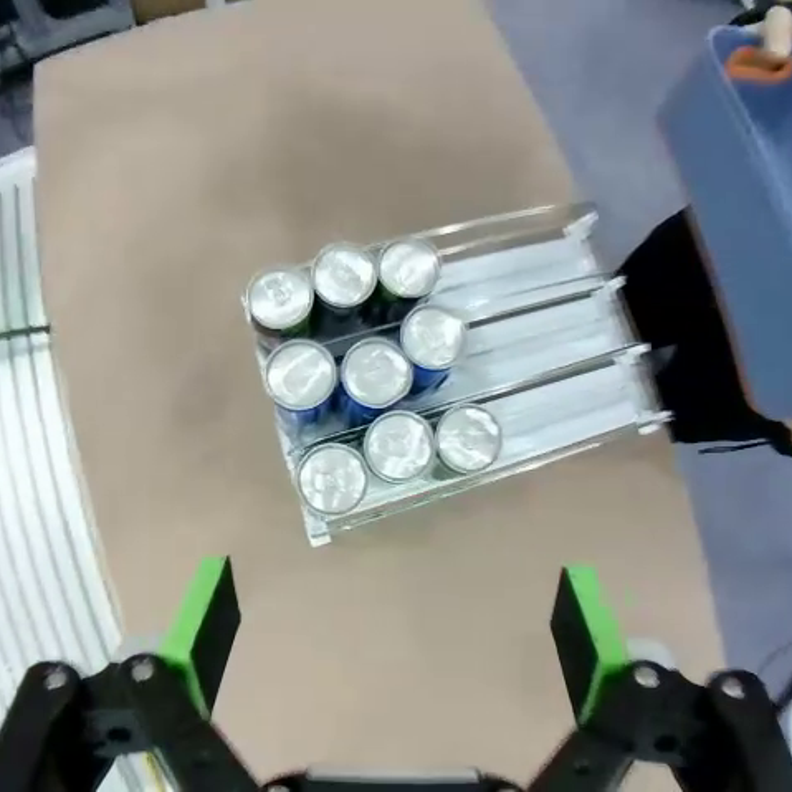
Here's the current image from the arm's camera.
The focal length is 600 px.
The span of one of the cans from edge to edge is 55 millimetres.
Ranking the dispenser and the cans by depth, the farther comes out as the dispenser.
